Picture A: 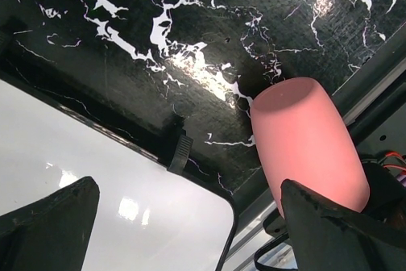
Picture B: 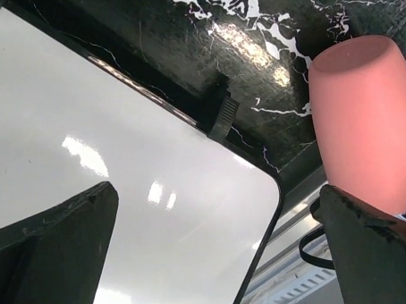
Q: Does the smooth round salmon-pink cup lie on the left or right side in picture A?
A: right
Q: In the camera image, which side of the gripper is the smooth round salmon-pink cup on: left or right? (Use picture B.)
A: right
